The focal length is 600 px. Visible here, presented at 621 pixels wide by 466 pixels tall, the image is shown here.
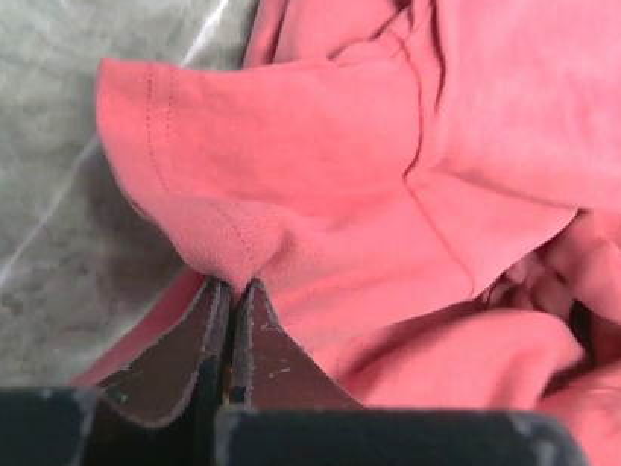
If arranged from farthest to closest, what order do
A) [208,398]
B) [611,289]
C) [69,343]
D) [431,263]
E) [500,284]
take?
[500,284], [611,289], [431,263], [69,343], [208,398]

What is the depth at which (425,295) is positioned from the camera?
22.2cm

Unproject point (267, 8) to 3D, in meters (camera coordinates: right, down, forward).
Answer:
(-0.015, -0.078, 0.205)

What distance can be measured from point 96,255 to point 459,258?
0.444ft

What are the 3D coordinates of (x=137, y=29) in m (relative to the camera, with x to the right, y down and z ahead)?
(-0.056, -0.066, 0.186)

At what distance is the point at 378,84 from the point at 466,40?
0.04 meters

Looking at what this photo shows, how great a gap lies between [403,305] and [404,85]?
0.08m

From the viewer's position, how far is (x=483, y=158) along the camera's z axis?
0.22 metres

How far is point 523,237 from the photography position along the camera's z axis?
0.836 ft

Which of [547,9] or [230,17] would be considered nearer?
[230,17]

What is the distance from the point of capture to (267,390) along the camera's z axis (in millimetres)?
79

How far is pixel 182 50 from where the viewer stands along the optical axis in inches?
7.80

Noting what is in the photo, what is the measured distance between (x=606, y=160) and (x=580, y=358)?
0.11 m

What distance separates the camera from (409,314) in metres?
0.22

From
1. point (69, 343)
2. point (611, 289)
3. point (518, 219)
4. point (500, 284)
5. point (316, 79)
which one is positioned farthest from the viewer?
point (500, 284)

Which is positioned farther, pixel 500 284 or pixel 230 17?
pixel 500 284

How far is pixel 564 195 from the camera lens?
0.25m

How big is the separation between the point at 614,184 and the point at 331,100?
0.14 metres

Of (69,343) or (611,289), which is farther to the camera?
(611,289)

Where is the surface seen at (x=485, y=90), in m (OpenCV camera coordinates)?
(0.063, -0.052, 0.220)

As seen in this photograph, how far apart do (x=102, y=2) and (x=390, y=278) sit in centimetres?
13.1

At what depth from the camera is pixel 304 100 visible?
174 millimetres

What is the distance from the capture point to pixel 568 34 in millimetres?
249
